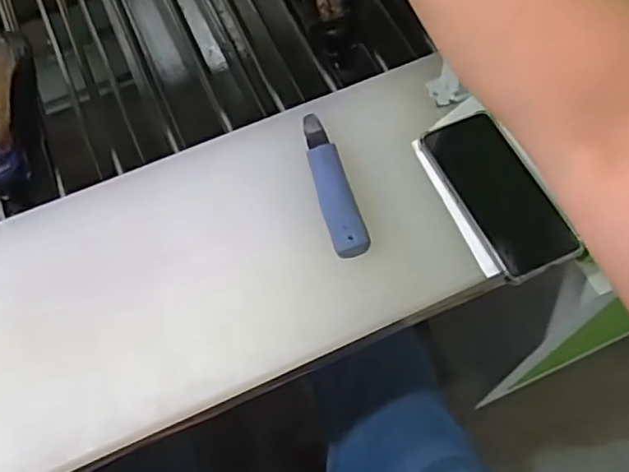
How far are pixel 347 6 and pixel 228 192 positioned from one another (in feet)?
0.909

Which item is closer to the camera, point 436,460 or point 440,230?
point 440,230

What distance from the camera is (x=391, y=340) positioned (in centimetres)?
69.5

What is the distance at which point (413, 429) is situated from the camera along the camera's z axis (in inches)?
25.58

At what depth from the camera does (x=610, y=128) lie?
0.268m

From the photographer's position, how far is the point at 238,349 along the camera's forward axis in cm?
52.3

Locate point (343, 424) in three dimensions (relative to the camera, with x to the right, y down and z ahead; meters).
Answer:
(0.032, 0.207, 0.673)

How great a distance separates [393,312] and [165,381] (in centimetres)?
20.1

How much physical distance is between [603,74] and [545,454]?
102.6 cm

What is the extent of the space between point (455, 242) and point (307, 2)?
34.8 cm

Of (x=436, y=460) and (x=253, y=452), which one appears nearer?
(x=436, y=460)

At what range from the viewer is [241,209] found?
0.575 metres

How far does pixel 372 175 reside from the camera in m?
0.590

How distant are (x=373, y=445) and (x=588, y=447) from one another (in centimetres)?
62.6

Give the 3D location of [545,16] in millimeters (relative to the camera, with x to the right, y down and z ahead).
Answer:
(107, -102, 286)

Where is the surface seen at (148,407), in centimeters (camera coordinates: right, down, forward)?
(-13.7, 14.1, 50.7)

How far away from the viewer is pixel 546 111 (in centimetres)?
29.1

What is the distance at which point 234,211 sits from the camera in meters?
0.575

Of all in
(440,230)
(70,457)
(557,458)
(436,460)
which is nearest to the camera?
(70,457)

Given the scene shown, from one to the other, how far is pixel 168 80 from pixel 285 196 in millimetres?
514

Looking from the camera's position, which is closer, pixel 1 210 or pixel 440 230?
pixel 440 230

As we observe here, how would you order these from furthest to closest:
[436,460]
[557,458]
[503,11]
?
1. [557,458]
2. [436,460]
3. [503,11]

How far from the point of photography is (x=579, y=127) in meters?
0.279
